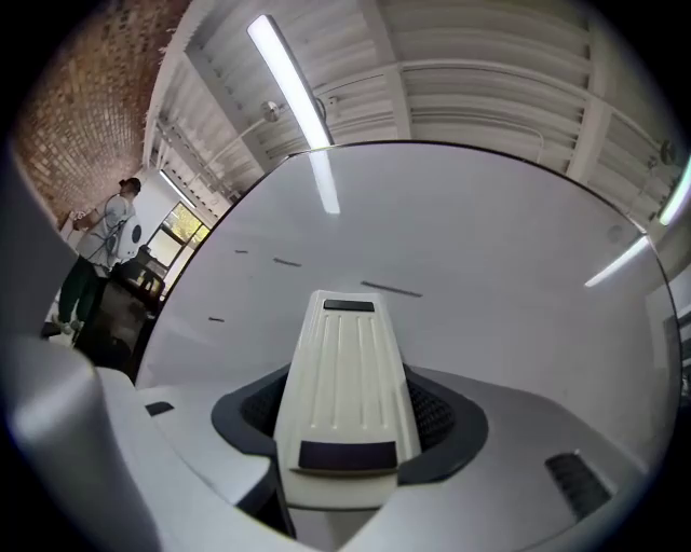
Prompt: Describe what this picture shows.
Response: A fisheye view shows a pale ridged piece with dark pads in front of a large glossy white surface, with a person standing at the left in a room with a brick wall and a white beamed ceiling.

Prompt: Tell me: pixel (487, 347) or the point located at (346, 383), which is nearer the camera? Answer in a sentence.
Response: Measured from the camera, the closer of pixel (487, 347) and the point located at (346, 383) is the point located at (346, 383).

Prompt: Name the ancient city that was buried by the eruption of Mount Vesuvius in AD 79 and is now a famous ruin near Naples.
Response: The city was Pompeii.

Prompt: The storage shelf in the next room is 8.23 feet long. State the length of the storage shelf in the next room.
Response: 8.23 feet

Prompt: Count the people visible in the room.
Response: There is one person visible.

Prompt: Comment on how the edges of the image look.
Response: Dark and curved, with fisheye distortion.

Prompt: From where the camera is, is pixel (362, 220) the more distant one compared to pixel (366, 395)? True or false?
Response: True.

Prompt: Let me know the depth of pixel (489, 354). Tell me briefly.
Response: The range from the camera to pixel (489, 354) is 91 millimetres.

Prompt: Please tell me the depth of pixel (432, 157) as seen from the camera. Tell me briefly.
Response: The image puts pixel (432, 157) at a depth of 231 millimetres.

